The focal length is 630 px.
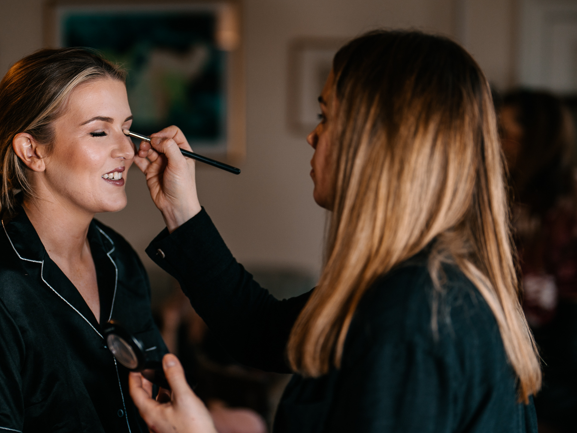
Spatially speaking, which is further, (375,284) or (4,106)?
(4,106)

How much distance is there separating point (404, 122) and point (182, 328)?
2.23 metres

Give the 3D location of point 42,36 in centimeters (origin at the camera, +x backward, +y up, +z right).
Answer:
(-355, 104, -142)

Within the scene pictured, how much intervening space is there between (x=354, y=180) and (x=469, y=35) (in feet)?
9.83

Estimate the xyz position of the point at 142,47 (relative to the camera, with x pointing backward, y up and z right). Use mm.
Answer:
(-3563, 968, -840)

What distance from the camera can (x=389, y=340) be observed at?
750mm

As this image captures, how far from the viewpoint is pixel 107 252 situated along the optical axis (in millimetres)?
1284

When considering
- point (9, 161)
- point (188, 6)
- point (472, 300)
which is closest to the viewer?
point (472, 300)

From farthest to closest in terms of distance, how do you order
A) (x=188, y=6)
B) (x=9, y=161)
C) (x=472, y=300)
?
(x=188, y=6) → (x=9, y=161) → (x=472, y=300)

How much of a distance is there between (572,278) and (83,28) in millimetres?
2832

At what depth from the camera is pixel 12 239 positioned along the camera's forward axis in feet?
3.54

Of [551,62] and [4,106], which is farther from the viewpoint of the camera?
[551,62]

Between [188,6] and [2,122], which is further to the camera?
[188,6]

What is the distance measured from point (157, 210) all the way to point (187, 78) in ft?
2.56

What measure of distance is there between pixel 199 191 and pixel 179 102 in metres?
0.52

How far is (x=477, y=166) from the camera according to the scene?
34.3 inches

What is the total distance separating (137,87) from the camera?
11.7 ft

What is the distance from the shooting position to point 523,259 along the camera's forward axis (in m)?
2.48

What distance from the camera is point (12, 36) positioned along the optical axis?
353 centimetres

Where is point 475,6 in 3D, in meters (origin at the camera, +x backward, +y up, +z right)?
(-3.54, 1.15, 1.01)

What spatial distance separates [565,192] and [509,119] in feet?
1.18

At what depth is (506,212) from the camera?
3.04 feet

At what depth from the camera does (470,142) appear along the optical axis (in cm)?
84
